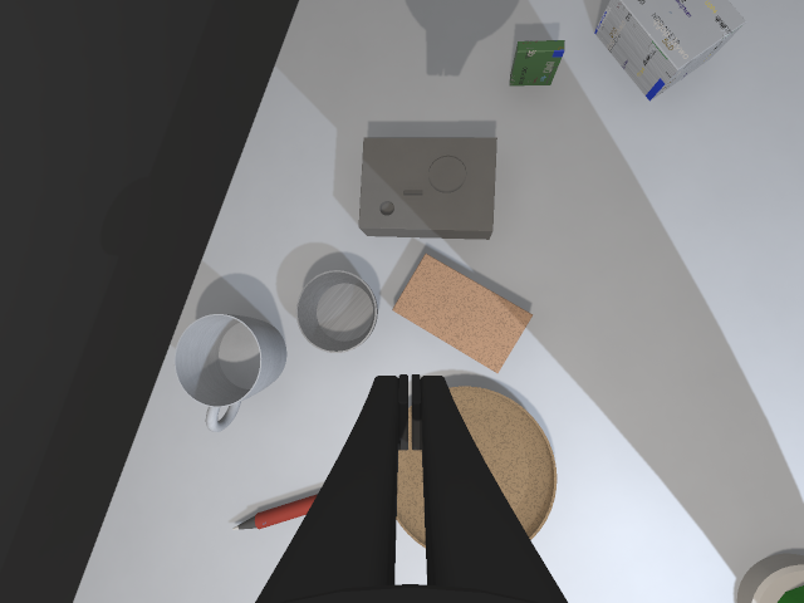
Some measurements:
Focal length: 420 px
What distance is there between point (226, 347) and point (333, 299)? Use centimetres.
12.3cm.
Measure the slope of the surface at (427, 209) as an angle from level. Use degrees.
0 degrees.
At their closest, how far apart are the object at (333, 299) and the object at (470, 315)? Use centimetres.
1.3cm.
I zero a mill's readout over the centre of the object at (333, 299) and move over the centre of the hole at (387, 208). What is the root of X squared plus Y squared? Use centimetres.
10.6cm.
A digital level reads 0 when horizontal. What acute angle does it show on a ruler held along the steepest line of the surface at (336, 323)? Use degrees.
0 degrees.
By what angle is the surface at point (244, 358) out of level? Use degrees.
0 degrees.
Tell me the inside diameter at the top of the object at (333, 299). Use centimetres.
7.4cm.
